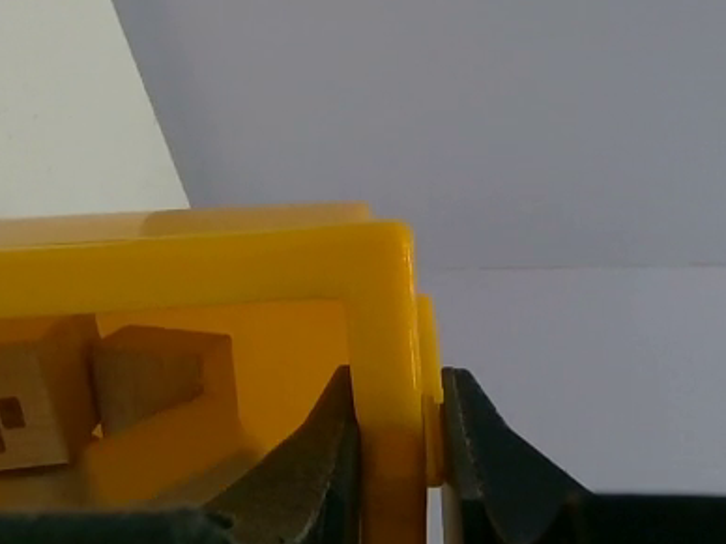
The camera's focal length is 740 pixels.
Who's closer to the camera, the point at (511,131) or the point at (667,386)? The point at (511,131)
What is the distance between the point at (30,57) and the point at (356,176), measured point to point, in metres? 0.38 metres
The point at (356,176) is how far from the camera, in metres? 0.62 metres
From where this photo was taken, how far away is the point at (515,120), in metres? 0.56 metres
